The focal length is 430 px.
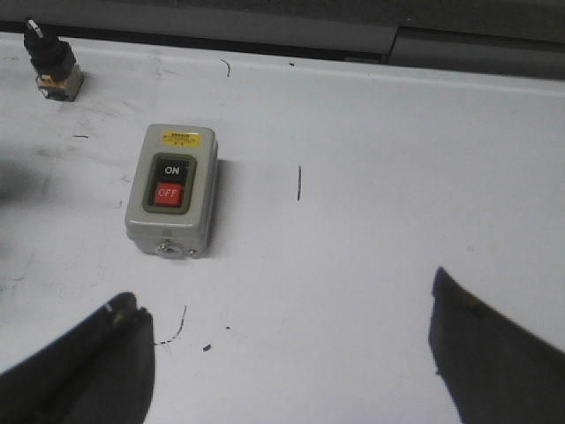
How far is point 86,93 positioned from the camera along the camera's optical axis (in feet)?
1.423

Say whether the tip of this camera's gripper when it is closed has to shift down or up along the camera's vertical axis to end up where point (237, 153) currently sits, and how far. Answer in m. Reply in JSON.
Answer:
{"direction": "up", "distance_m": 0.078}

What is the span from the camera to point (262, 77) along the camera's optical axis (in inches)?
18.27

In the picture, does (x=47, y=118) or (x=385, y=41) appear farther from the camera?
(x=385, y=41)

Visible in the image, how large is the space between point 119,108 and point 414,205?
296 millimetres

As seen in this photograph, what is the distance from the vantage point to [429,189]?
1.322 feet

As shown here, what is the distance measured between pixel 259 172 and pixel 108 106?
16.5cm

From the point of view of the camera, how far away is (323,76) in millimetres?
470

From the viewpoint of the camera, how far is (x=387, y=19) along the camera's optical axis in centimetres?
42.9

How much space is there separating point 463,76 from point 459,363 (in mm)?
449

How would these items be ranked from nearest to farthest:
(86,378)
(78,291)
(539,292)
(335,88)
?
(86,378)
(78,291)
(539,292)
(335,88)

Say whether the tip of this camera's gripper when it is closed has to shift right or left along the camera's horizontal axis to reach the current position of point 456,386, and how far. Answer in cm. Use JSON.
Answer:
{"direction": "right", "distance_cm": 3.8}

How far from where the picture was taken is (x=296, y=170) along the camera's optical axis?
1.327 ft

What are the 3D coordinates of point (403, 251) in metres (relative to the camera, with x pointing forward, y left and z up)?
(0.368, -0.105, -0.042)

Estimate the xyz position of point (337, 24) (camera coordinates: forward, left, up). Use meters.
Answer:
(0.454, -0.060, 0.184)

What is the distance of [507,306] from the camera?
1.146 ft

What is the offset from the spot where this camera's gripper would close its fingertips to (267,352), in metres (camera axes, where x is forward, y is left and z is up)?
(0.202, 0.012, -0.078)

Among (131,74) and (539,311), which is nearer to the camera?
(539,311)

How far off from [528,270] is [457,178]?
0.326ft

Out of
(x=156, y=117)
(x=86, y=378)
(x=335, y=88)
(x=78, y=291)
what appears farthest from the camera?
(x=335, y=88)

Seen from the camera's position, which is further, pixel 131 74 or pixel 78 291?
pixel 131 74

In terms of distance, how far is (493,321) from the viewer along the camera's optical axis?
90 millimetres

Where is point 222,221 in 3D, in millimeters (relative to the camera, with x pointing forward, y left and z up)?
(371, 49, -17)

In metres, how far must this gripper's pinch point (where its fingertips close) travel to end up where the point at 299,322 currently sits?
0.223

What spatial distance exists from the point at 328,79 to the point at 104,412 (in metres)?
0.426

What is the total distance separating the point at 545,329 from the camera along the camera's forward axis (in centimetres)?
34.1

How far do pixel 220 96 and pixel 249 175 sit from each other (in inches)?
3.97
